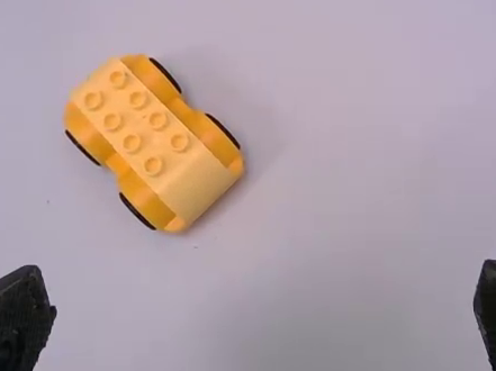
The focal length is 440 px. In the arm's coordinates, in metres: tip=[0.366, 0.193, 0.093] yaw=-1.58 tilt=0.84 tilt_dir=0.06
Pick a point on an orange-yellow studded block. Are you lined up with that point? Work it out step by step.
Orange-yellow studded block: at (173, 159)
Spot straight below the gripper: (282, 299)
Gap right in the image ≈ -0.047 m
Gap up in the image ≈ 0.061 m
Image right, in the arm's axes = (cos(yaw), sin(yaw)) = (cos(-1.58), sin(-1.58)) = (-0.009, -1.000)
Image up, in the arm's axes = (-sin(yaw), cos(yaw)) = (1.000, -0.009)
Move = gap right × image right + gap up × image up = -0.047 × (-0.009, -1.000) + 0.061 × (1.000, -0.009) = (0.061, 0.046) m
Goal = tip + move = (0.366, 0.193) + (0.061, 0.046) = (0.427, 0.239) m
Length of the move = √(0.061² + 0.046²) = 0.076 m
Lined up (within 0.02 m)? 0.076 ≥ 0.02, so no
